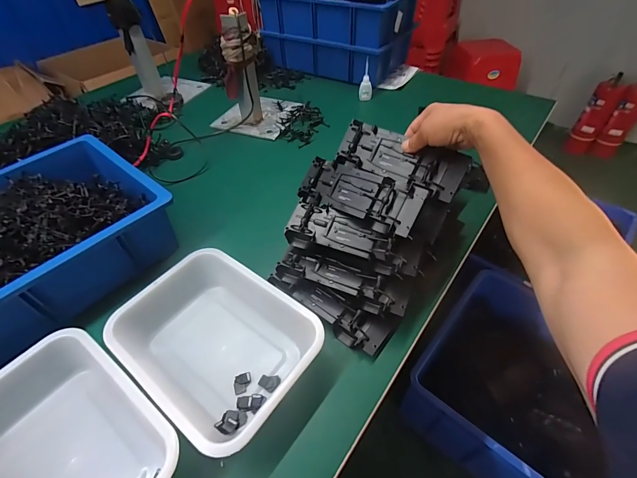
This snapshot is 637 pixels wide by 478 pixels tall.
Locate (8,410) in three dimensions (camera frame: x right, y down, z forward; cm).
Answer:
(-35.9, 19.9, 37.7)

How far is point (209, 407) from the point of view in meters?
0.404

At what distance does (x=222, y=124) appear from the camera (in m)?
0.878

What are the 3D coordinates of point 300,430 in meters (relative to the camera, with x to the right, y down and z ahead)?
(-0.021, 0.228, 0.389)

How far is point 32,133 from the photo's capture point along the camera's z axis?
76.3 cm

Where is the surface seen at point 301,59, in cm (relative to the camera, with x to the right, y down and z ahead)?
(-5.5, -59.2, 107.2)

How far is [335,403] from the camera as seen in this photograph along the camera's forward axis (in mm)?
402

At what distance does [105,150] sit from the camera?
60.8 centimetres

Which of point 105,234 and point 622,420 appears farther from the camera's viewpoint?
point 105,234

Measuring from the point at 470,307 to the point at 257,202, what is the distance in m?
0.730

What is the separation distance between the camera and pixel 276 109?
0.926 meters

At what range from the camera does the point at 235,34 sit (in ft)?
2.295

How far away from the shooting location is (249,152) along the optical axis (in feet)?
2.643

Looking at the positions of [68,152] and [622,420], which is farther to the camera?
[68,152]

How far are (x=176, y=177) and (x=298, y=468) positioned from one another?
615 millimetres

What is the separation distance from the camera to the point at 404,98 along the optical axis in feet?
3.057

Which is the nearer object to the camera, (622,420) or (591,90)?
(622,420)

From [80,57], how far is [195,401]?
230.1 cm

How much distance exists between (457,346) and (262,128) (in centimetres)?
87.9

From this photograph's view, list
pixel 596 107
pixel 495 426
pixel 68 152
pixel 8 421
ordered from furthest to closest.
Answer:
pixel 596 107
pixel 495 426
pixel 68 152
pixel 8 421

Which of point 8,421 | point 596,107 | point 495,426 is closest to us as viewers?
point 8,421

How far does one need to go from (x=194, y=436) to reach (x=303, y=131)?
69.5 cm

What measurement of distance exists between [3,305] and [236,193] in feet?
1.427
